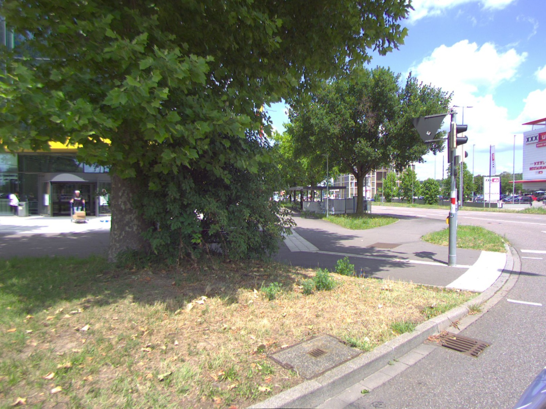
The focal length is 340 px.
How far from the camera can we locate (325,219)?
2406cm

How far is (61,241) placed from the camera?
44.8 ft

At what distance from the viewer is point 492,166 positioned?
6040 centimetres

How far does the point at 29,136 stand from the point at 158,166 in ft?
4.89

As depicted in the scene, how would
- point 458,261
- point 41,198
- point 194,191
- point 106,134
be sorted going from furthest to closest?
point 41,198
point 458,261
point 194,191
point 106,134

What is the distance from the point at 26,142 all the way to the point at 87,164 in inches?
28.3

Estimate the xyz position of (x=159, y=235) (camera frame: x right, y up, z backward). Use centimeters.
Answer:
(-176, -46, -532)

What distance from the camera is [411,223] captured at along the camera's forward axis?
63.2 feet

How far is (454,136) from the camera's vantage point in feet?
24.7

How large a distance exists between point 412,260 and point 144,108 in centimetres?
709

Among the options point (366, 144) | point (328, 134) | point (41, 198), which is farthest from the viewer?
point (41, 198)

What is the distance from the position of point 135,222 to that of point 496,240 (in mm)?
11140

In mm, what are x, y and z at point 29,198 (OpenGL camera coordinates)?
(-19376, 442, -27656)

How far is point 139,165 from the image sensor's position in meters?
5.15

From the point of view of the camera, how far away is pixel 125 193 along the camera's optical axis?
5.90m

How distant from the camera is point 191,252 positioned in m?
6.40

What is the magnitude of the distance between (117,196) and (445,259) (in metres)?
7.58

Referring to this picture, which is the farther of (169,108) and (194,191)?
(194,191)

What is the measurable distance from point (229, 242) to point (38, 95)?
3361 millimetres

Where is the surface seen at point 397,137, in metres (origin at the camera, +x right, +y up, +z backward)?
(8.13, 4.23, -21.87)

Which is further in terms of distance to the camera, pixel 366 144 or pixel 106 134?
pixel 366 144

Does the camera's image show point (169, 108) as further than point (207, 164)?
No

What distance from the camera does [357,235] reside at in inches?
552
